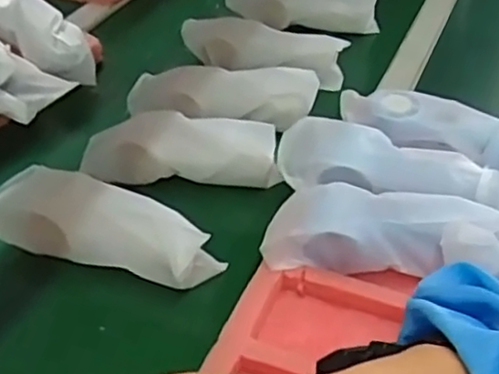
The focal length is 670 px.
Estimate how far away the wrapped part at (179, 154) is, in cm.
65.6
